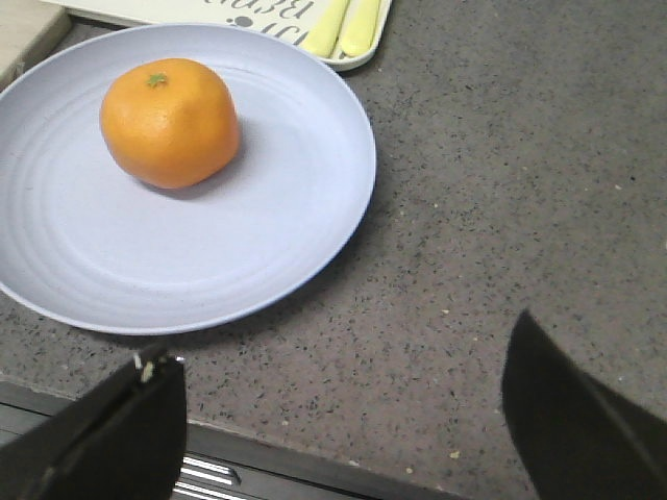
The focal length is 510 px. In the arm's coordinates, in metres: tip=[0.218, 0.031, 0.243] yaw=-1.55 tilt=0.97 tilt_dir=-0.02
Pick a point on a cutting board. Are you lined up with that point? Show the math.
Cutting board: pixel (33, 25)
Going straight down, the gripper lands at: (329, 488)
Gap right in the picture ≈ -0.204 m
Gap up in the picture ≈ 0.290 m
Picture right, in the arm's axes = (cos(yaw), sin(yaw)) = (cos(-1.55), sin(-1.55)) = (0.021, -1.000)
Picture up, in the arm's axes = (-sin(yaw), cos(yaw)) = (1.000, 0.021)
Move = gap right × picture right + gap up × picture up = -0.204 × (0.021, -1.000) + 0.290 × (1.000, 0.021) = (0.286, 0.210) m
New position = tip + move = (0.218, 0.031) + (0.286, 0.210) = (0.504, 0.241) m
Length of the move = √(0.286² + 0.210²) = 0.355 m
Lined up (within 0.02 m)? 0.355 ≥ 0.02, so no
